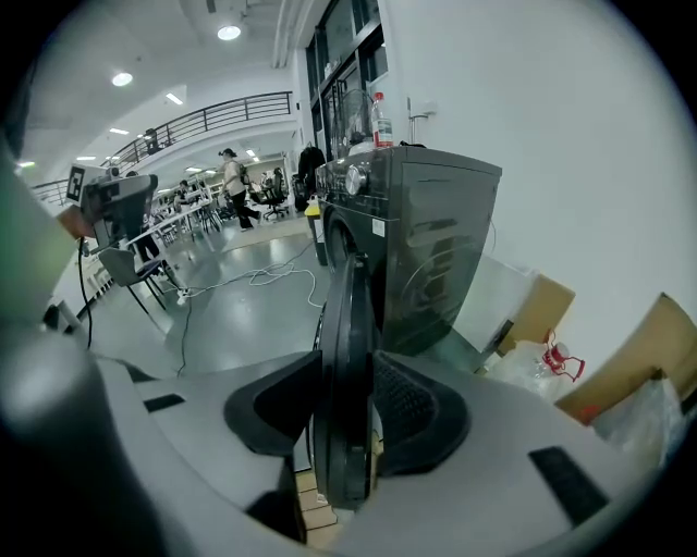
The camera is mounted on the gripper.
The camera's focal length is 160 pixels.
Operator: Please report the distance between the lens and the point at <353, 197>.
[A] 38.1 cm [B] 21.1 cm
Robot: A
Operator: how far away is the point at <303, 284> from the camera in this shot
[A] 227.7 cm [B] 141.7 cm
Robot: B
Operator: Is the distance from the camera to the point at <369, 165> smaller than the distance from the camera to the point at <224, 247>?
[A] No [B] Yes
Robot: B
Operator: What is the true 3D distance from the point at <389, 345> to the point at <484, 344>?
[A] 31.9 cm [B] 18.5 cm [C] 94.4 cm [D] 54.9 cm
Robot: D
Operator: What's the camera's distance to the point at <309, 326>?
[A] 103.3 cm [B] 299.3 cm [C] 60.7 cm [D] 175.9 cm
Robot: A
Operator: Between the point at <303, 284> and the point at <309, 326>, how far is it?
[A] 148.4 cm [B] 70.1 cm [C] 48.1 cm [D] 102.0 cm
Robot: C
